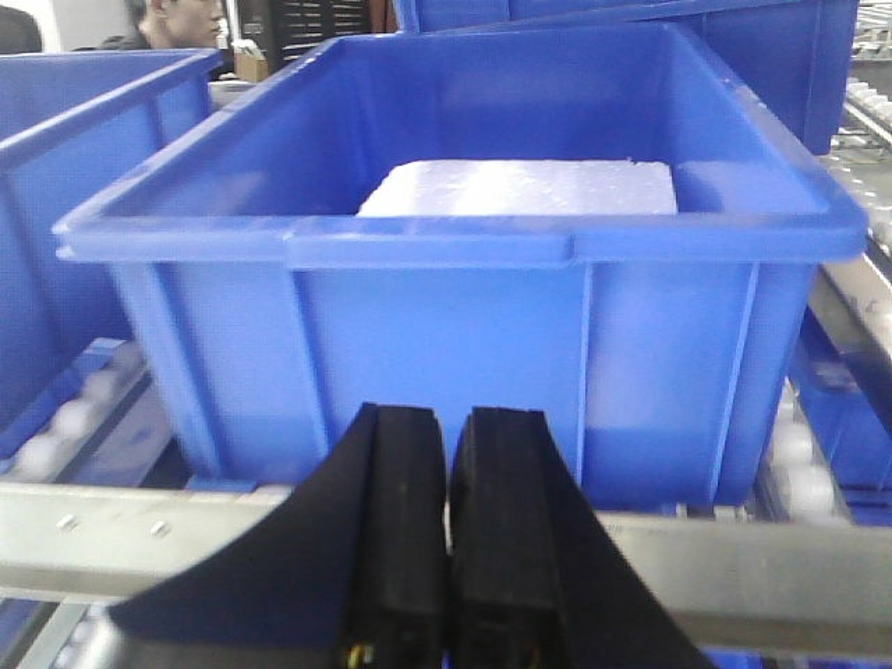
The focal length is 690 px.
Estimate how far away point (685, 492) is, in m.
0.36
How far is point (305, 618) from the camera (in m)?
0.07
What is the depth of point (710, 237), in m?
0.28
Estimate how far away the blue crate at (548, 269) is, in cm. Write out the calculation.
Actual span ≈ 32.1 cm
Endpoints: (120, 287), (844, 257)
Span in the image = √((844 − 120)² + (287 − 257)²) = 725 px
Depth = focal length × actual span / span in the image = 690 × 32.1 / 725 = 30.6 cm
